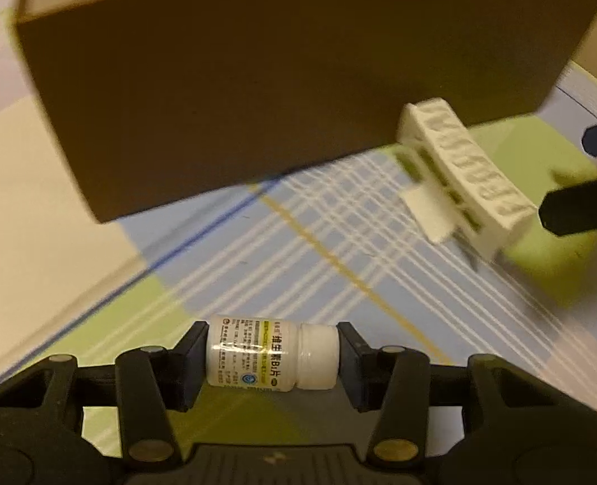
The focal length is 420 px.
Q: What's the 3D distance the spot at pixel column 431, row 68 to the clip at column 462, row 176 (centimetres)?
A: 5.8 cm.
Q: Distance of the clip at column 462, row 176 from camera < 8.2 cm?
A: No.
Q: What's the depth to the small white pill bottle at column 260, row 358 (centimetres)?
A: 13.1 cm.
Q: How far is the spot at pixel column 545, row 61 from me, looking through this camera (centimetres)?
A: 22.7 cm.
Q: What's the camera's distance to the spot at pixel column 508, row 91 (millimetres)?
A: 241 mm.
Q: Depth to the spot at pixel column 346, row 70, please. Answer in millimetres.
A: 172 mm.
